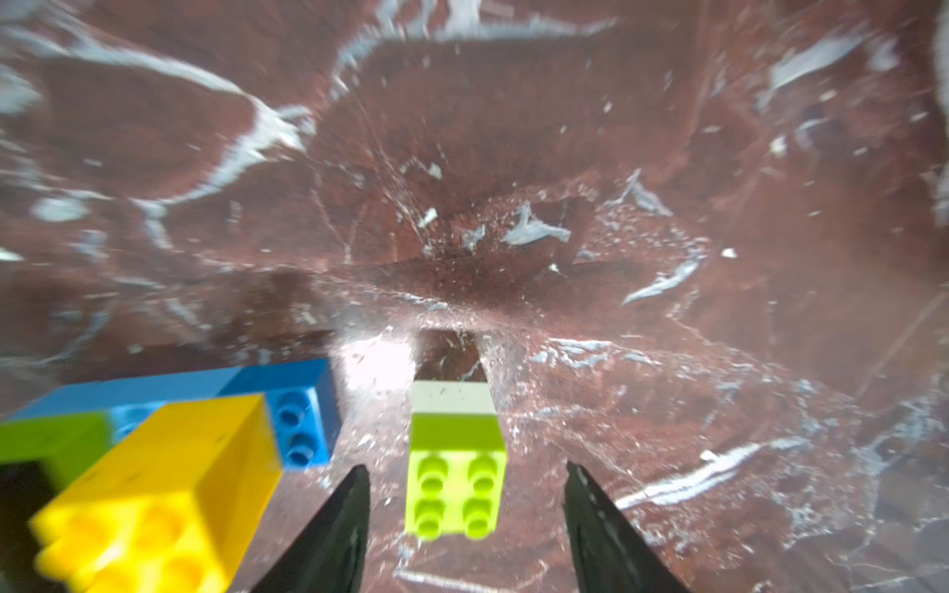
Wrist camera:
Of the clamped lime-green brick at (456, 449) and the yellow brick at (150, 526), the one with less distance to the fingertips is the clamped lime-green brick.
